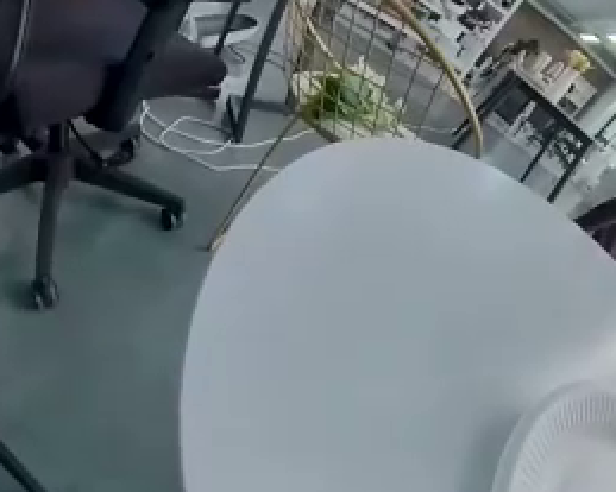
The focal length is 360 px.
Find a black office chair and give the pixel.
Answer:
[24,41]

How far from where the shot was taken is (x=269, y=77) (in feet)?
6.50

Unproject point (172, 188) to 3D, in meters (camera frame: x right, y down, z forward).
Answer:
(-0.415, -0.176, 1.214)

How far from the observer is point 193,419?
172mm

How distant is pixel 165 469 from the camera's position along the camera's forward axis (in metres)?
0.65

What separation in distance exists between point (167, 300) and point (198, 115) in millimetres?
913

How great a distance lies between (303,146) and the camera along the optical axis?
1631mm

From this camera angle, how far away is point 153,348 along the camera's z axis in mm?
835

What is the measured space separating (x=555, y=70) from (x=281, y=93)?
1695 millimetres

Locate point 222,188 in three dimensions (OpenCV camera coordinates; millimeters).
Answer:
(-275, -182, 1276)

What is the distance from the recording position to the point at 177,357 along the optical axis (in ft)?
2.72

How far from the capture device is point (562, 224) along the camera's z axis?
0.32m

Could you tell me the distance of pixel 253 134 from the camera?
157.0cm
